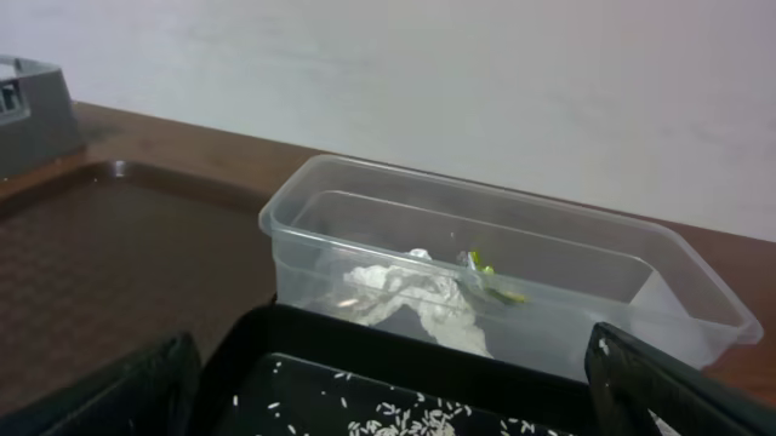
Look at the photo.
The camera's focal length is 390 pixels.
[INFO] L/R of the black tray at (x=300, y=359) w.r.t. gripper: left
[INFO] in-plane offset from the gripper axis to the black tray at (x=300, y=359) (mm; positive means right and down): -62, 140
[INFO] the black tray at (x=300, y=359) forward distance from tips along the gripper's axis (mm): 142
